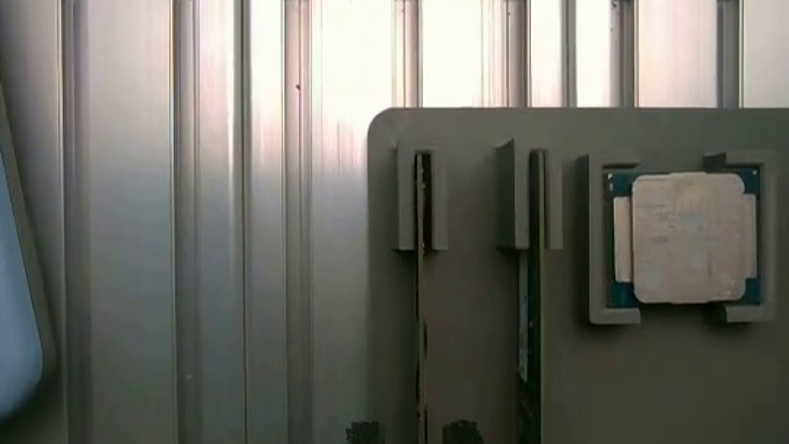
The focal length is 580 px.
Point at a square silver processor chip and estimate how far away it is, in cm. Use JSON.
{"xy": [681, 237], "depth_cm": 19.0}
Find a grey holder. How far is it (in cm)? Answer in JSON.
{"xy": [482, 373], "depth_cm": 20.2}
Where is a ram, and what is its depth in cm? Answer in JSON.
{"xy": [420, 313], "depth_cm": 18.7}
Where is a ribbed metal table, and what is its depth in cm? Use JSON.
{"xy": [248, 256], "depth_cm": 20.7}
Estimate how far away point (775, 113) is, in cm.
20.6
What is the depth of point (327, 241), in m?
0.21
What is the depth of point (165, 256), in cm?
20.5
